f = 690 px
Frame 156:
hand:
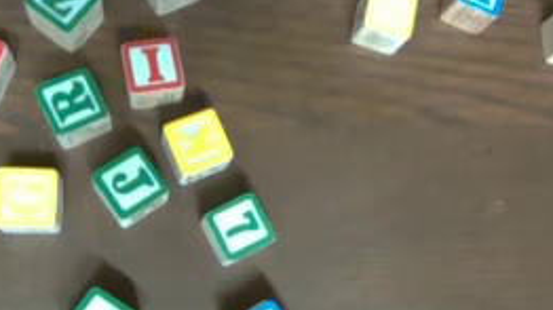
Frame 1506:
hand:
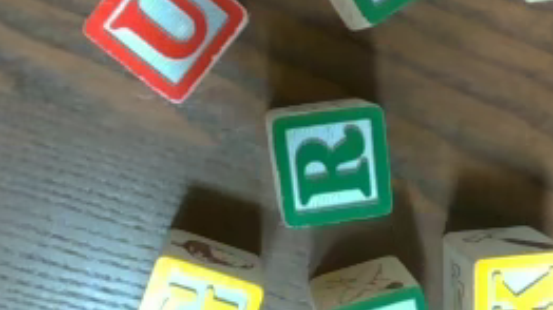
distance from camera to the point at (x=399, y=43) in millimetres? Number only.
208

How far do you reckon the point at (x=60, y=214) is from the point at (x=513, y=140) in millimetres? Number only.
142

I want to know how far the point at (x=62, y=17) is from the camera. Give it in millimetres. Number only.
201

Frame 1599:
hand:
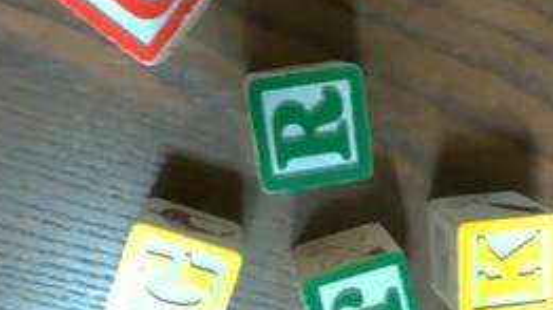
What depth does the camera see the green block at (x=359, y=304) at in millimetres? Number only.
186

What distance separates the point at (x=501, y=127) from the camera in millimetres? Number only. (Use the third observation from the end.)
449

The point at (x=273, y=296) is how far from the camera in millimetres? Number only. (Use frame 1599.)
215

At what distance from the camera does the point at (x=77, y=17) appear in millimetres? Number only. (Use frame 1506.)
202

